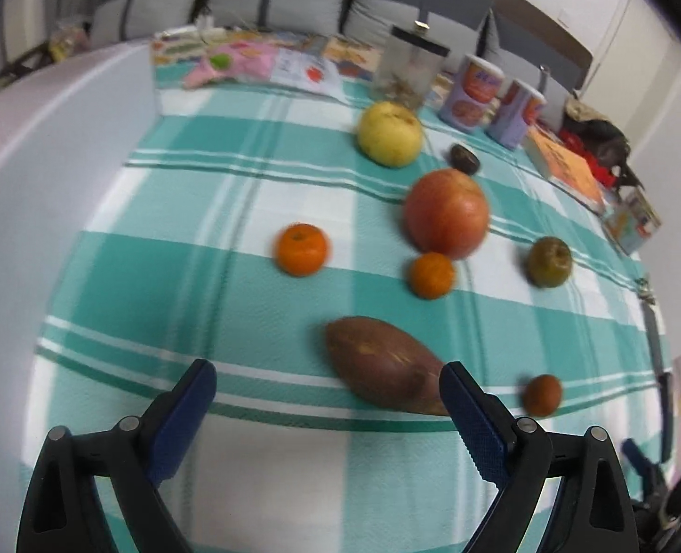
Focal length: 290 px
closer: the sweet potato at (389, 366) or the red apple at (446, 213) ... the sweet potato
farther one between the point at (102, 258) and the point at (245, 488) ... the point at (102, 258)
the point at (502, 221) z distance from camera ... 0.272 m
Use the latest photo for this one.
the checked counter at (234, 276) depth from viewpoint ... 0.170 m
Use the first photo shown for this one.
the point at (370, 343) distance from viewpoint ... 0.133 m
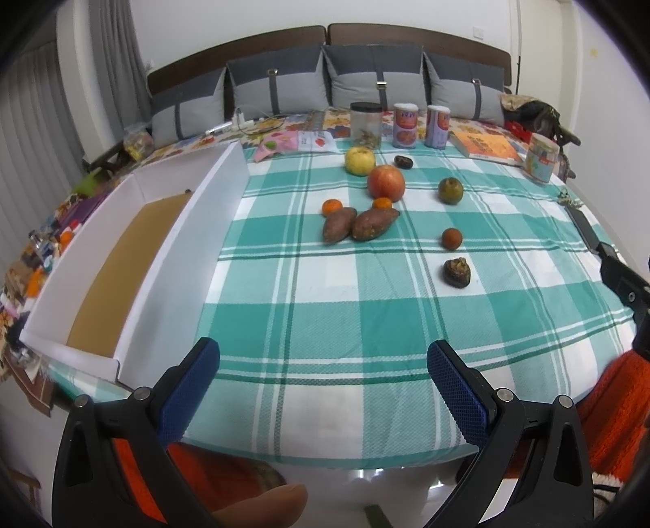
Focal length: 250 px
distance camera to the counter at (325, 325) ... 0.273 m
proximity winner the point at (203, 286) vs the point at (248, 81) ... the point at (203, 286)
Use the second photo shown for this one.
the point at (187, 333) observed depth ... 0.261 m
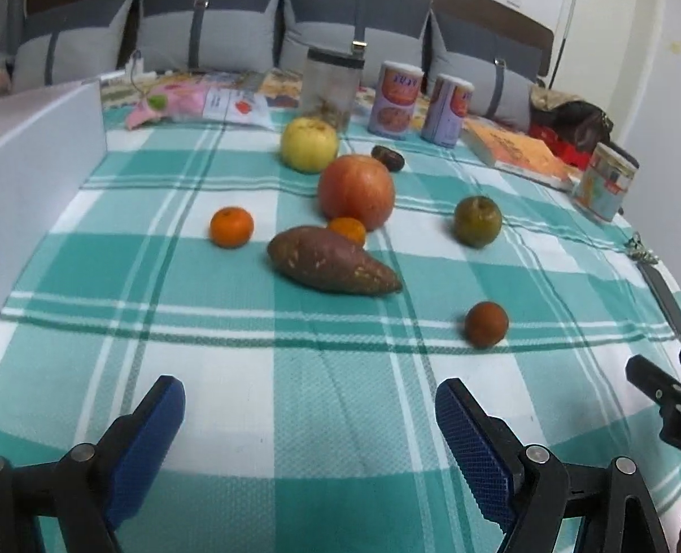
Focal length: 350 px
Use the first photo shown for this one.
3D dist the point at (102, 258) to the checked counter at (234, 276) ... 0.102 m
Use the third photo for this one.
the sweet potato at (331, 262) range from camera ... 0.220 m
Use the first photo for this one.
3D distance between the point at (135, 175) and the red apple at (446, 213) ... 0.251 m
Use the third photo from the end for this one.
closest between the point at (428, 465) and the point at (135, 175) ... the point at (428, 465)
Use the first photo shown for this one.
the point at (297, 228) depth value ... 0.171 m
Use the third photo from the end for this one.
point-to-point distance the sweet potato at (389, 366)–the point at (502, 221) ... 0.231 m
